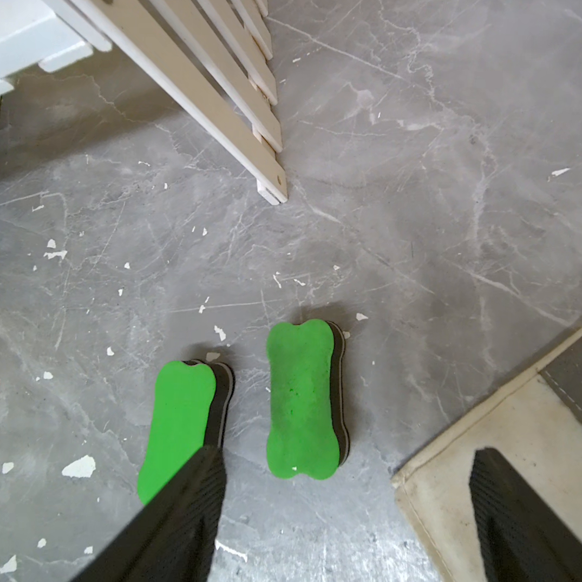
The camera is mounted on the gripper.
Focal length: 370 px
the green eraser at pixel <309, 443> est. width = 0.037 m
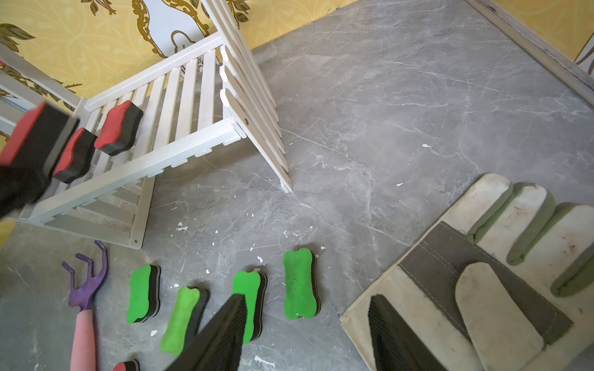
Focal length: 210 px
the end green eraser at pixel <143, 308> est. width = 0.041 m
